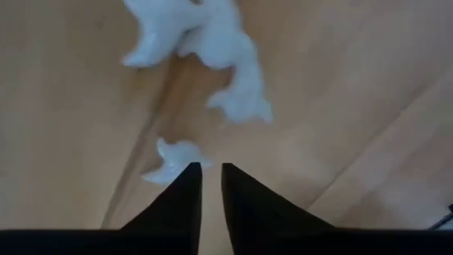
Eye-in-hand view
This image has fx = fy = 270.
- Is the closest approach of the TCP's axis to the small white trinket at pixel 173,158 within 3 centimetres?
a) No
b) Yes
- b
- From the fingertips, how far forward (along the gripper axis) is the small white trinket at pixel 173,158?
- 1.5 centimetres
